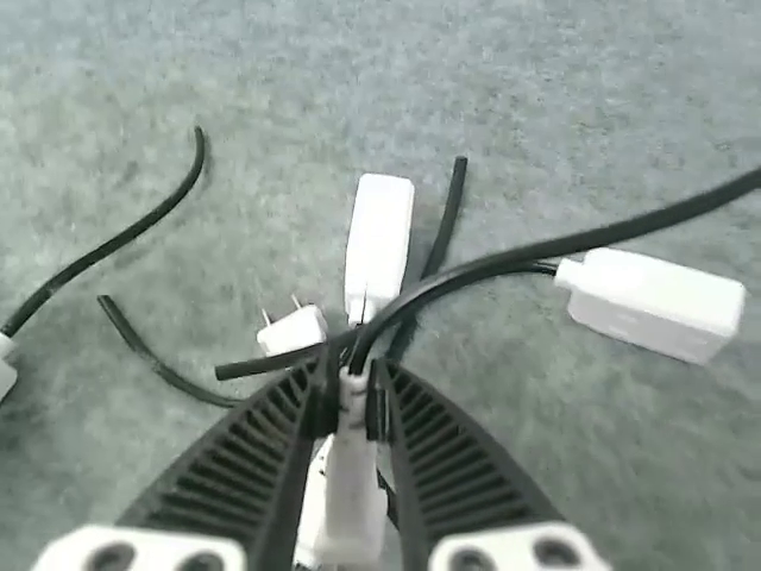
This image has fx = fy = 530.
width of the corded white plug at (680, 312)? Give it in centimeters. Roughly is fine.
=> about 3 cm
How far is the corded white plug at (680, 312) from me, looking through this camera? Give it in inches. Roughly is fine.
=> about 7 in
